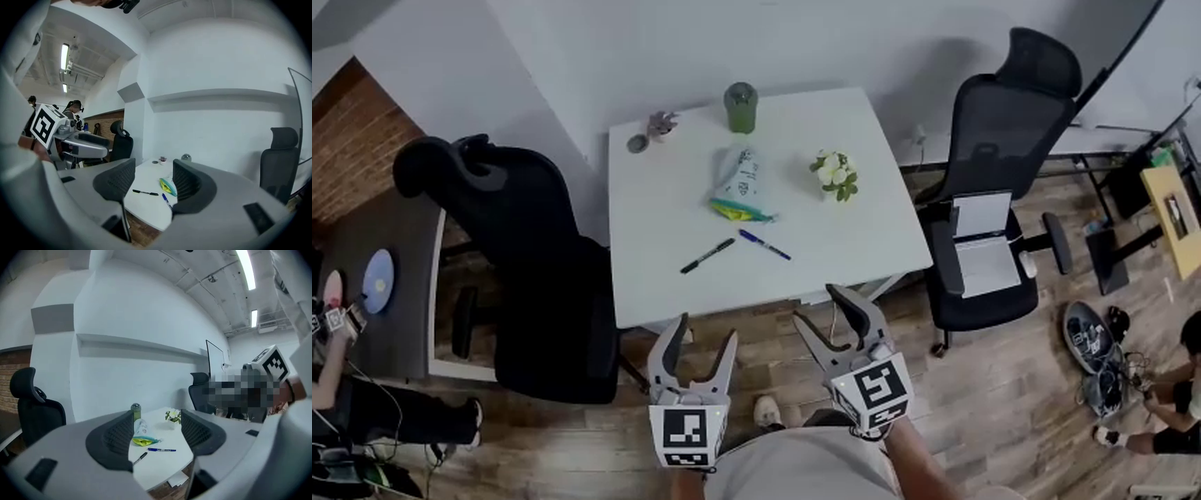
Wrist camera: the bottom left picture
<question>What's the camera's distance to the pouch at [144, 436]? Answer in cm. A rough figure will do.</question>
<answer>The pouch at [144, 436] sits about 38 cm away.</answer>
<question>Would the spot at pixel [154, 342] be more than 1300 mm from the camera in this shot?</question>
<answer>no</answer>
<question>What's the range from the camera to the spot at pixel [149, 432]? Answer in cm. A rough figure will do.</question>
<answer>About 43 cm from the camera.</answer>
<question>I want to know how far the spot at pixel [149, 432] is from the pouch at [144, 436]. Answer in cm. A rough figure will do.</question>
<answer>My estimate is 6 cm.</answer>
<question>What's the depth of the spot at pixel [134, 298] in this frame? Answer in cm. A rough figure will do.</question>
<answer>Looks like 69 cm.</answer>
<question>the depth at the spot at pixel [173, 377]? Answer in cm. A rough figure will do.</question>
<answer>That's 113 cm.</answer>
